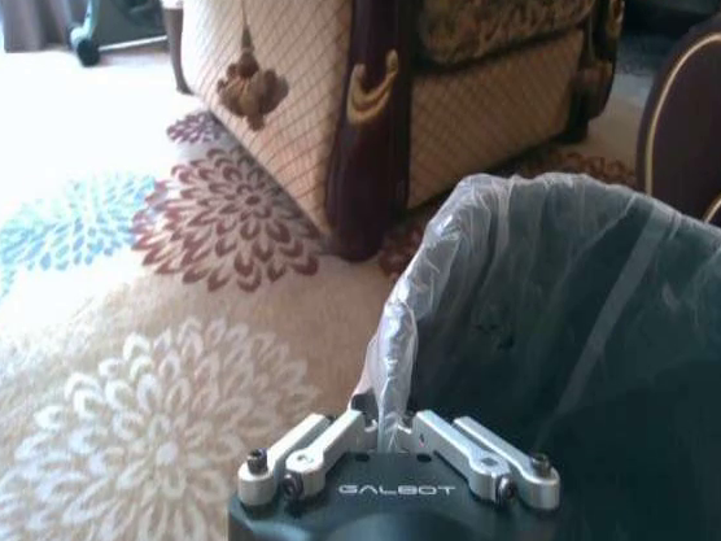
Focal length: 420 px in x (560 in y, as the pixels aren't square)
how much farther is the spot at pixel [288, 217] compared to the bin @ [551, 324]
In inches, please.
Answer:
30.5 inches.
Which of the spot at pixel [553, 94] or the spot at pixel [336, 288] is the shorter distance from the camera?
Answer:
The spot at pixel [336, 288].
For this image, is the camera closer to the spot at pixel [324, 350] or not, when compared with the spot at pixel [270, 230]? (Y/N)
Answer:
Y.
Which one is closer up, the spot at pixel [556, 148] or the spot at pixel [566, 12]?
Answer:
The spot at pixel [566, 12].
Straight-line distance, the bin @ [551, 324] to the spot at pixel [566, 12], in inches?
Answer:
35.7 inches.
Tell me how far it is between the spot at pixel [270, 230] and the spot at pixel [324, 350]. In inches, please.
Answer:
13.3 inches.
